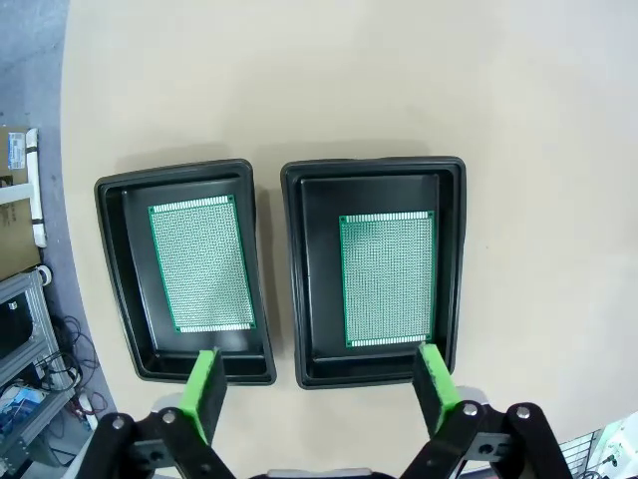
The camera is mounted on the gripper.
Prompt: If you stretched a string from the board located at (388, 277) straight to the flat BCB located at (201, 264), how long would it be? Give it in mm. Leave out the unit.
Response: 161

